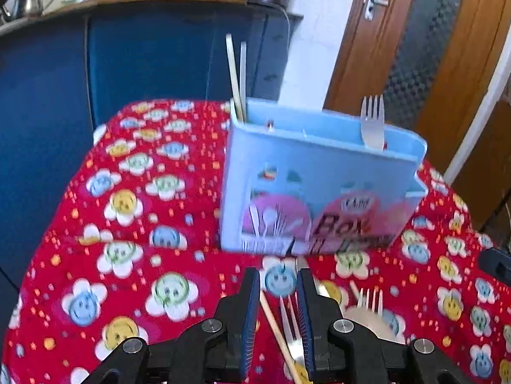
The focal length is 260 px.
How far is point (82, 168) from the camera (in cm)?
24.4
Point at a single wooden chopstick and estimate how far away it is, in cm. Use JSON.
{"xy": [292, 368], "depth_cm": 15.5}
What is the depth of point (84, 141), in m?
0.47
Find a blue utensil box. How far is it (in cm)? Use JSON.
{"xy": [320, 189], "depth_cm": 18.5}
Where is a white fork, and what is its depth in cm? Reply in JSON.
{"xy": [372, 121], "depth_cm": 22.5}
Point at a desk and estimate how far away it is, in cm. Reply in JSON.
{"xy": [125, 257], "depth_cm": 18.6}
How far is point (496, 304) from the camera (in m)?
0.22
